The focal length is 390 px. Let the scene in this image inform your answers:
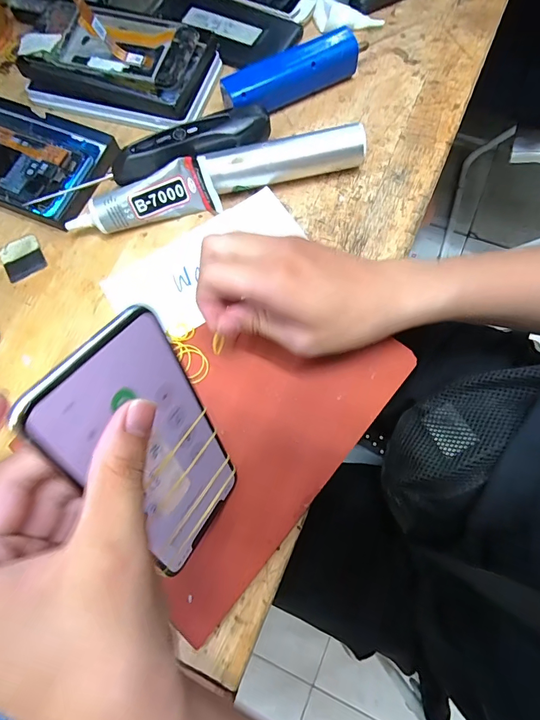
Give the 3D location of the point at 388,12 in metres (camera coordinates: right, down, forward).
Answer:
(0.126, -0.369, 0.415)

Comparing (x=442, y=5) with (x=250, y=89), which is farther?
(x=442, y=5)

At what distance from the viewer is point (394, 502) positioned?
33.9 centimetres

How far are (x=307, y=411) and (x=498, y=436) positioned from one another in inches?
6.21

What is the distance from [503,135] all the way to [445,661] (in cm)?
137.5

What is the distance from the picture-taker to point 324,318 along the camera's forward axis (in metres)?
0.242

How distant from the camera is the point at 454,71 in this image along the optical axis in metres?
0.385

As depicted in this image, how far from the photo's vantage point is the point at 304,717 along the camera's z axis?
804 mm

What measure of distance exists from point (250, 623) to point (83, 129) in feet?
1.464

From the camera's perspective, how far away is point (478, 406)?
0.339 m

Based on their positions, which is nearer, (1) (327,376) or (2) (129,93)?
(1) (327,376)

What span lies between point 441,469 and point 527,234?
112.8 cm

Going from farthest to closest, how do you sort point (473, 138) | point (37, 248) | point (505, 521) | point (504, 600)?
point (473, 138) → point (37, 248) → point (505, 521) → point (504, 600)

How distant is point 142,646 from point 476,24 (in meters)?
0.584

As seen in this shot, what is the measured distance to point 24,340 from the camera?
1.074ft

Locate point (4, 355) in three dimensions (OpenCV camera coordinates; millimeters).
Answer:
(-220, -3, 323)

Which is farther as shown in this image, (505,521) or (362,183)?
(362,183)

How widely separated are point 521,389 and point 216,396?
253 millimetres

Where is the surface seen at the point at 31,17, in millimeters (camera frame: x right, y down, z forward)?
(-263, -378, 431)

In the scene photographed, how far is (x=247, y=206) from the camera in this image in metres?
0.349

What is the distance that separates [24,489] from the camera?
0.160m

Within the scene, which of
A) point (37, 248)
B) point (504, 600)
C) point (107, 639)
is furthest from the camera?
point (37, 248)

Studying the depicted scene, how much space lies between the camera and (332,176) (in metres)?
0.354
